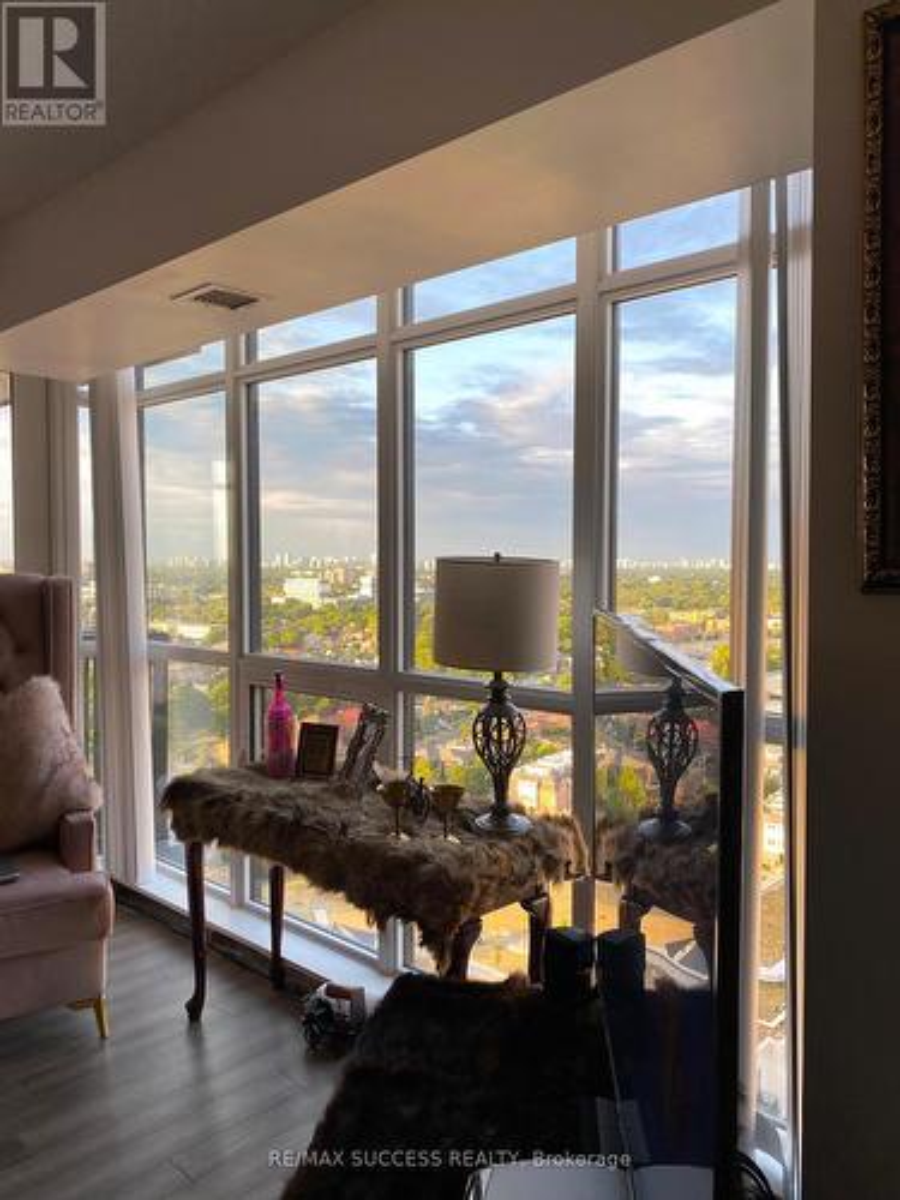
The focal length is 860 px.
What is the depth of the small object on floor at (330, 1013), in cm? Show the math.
Endpoints: (329, 981), (329, 1052)
Real size ≈ 21.7 cm
Size in the image = 1052 - 981 = 71 px
Distance from the camera = focal length * real size / size in the image = 860 * 21.7 / 71 = 262.8 cm
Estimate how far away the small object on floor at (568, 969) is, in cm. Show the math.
Endpoints: (569, 927), (570, 1001)
Real size ≈ 14.2 cm
Size in the image = sqrt((570 - 569)^2 + (1001 - 927)^2) = 74 px
Distance from the camera = focal length * real size / size in the image = 860 * 14.2 / 74 = 165.0 cm
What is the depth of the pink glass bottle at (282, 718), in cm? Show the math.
Endpoints: (280, 673), (280, 776)
Real size ≈ 32.2 cm
Size in the image = 776 - 673 = 103 px
Distance from the camera = focal length * real size / size in the image = 860 * 32.2 / 103 = 268.9 cm
